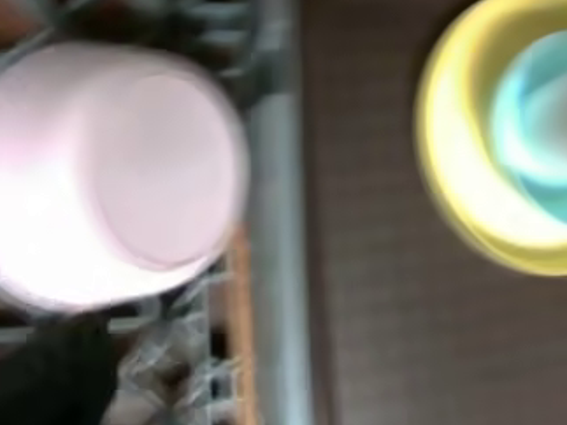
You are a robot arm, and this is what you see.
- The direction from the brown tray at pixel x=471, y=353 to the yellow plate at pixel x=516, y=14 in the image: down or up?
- Up.
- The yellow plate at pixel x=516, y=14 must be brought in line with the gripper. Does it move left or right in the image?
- Left.
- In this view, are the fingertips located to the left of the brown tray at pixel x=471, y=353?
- Yes.
